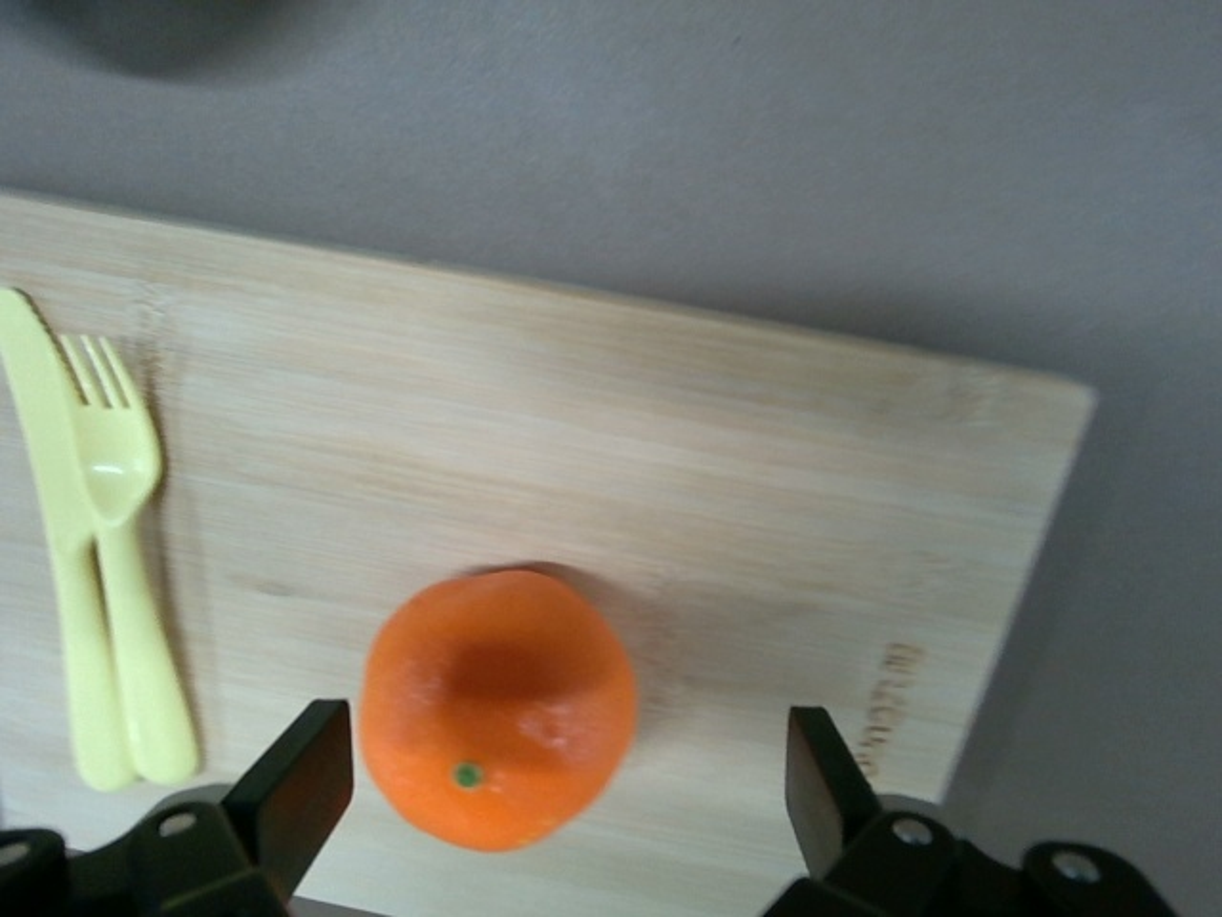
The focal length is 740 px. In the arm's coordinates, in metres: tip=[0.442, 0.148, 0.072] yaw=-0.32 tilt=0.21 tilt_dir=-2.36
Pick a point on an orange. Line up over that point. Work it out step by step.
Orange: at (499, 702)
Where the gripper would land: (586, 680)
Offset right in the image ≈ -0.021 m
Offset up in the image ≈ -0.001 m
Image right, in the arm's axes = (cos(yaw), sin(yaw)) = (cos(-0.32), sin(-0.32)) = (0.949, -0.315)
Image up, in the arm's axes = (-sin(yaw), cos(yaw)) = (0.315, 0.949)
Move = offset right * image right + offset up * image up = -0.021 * (0.949, -0.315) + (-0.001) * (0.315, 0.949) = (-0.020, 0.006) m
New position = tip + move = (0.442, 0.148) + (-0.020, 0.006) = (0.422, 0.154) m
Length of the move = sqrt((-0.020)^2 + 0.006^2) = 0.021 m
Lined up already (within 0.02 m)? 0.021 >= 0.02, so no
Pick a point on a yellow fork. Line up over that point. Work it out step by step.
Yellow fork: at (117, 440)
Where the gripper would land: (586, 680)
Offset right in the image ≈ -0.144 m
Offset up in the image ≈ 0.054 m
Image right, in the arm's axes = (cos(yaw), sin(yaw)) = (cos(-0.32), sin(-0.32)) = (0.949, -0.315)
Image up, in the arm's axes = (-sin(yaw), cos(yaw)) = (0.315, 0.949)
Move = offset right * image right + offset up * image up = -0.144 * (0.949, -0.315) + 0.054 * (0.315, 0.949) = (-0.120, 0.097) m
New position = tip + move = (0.442, 0.148) + (-0.120, 0.097) = (0.322, 0.245) m
Length of the move = sqrt((-0.120)^2 + 0.097^2) = 0.154 m
Lined up already (within 0.02 m)? 0.154 >= 0.02, so no
